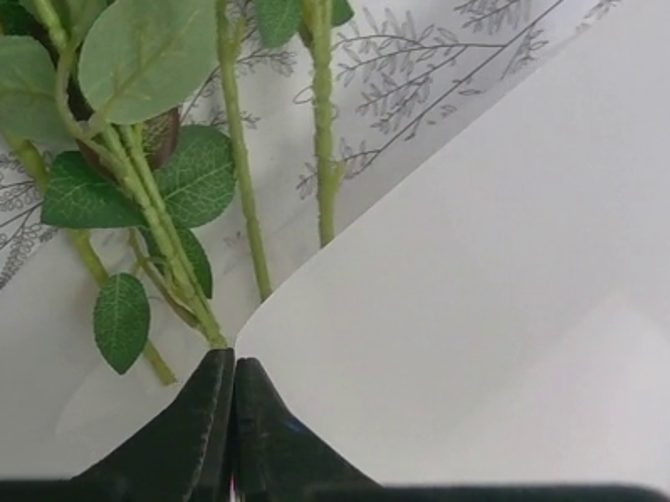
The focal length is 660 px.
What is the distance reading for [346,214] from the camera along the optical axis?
0.254 meters

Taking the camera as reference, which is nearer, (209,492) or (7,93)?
(209,492)

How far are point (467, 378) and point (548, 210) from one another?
0.235 ft

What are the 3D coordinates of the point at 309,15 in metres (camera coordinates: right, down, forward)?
(-0.008, -0.071, 0.203)

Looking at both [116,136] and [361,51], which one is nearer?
[116,136]

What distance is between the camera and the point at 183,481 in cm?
7.5

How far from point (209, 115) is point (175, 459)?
15.7cm

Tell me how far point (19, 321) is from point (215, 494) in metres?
0.160

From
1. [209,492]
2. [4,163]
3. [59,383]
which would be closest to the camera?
[209,492]

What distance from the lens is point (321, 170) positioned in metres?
0.235

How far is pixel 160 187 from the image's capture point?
204 mm

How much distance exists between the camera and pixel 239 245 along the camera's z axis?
9.27 inches

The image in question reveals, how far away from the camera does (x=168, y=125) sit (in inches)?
7.93

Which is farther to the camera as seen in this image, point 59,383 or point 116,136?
point 59,383

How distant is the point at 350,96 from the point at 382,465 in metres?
0.129

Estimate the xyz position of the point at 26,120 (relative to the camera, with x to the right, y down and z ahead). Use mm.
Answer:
(-85, -37, 174)

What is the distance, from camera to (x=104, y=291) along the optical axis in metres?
0.197

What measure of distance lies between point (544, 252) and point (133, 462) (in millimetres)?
203

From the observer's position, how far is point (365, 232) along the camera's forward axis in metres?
0.222

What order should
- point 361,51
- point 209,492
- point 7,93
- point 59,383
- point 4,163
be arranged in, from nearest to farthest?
point 209,492, point 7,93, point 4,163, point 59,383, point 361,51

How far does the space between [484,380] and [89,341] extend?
0.450 ft

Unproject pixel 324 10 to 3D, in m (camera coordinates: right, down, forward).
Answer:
(-0.003, -0.071, 0.201)

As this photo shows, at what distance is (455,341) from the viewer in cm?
23.1
